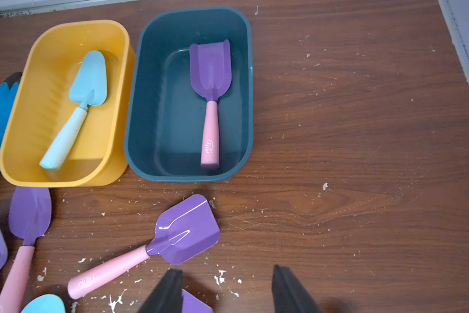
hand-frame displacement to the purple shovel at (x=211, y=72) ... left 1.3 cm; up 5.3 cm; forward 30.8 cm
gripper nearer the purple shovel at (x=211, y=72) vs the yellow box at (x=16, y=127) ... the purple shovel
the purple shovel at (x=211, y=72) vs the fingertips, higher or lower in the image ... higher
